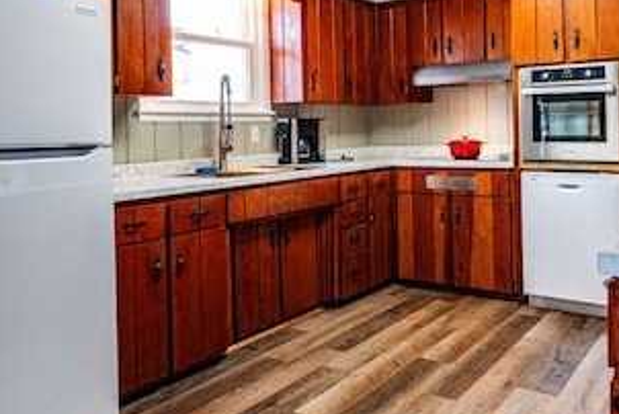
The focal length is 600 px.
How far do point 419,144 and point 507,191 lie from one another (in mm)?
1112

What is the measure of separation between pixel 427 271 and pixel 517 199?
0.83 m

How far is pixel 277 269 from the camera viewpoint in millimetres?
3579

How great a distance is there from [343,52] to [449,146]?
105cm

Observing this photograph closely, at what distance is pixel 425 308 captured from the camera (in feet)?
12.5

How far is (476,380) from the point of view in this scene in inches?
109

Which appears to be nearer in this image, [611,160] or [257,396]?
[257,396]

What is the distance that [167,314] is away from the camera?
2.87 metres

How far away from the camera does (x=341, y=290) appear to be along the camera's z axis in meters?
3.94

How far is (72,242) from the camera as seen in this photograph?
2208 millimetres

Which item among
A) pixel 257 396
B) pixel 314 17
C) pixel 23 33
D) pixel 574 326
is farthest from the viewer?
pixel 314 17

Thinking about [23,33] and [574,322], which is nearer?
[23,33]

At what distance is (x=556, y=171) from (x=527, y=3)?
1.09 m

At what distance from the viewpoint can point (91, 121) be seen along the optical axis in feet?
7.31

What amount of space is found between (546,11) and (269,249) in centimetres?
222

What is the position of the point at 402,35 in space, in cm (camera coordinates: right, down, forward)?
(72, -132, 445)

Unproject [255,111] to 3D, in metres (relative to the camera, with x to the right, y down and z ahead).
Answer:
(-0.35, -0.65, 4.04)

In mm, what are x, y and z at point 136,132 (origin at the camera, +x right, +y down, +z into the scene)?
(-897, -413, 3313)

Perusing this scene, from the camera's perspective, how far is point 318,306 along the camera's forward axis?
3931 millimetres

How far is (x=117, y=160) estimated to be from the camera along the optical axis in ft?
10.6

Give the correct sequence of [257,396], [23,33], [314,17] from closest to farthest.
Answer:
[23,33], [257,396], [314,17]

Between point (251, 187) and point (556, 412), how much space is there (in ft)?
5.83

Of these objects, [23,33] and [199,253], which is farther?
[199,253]
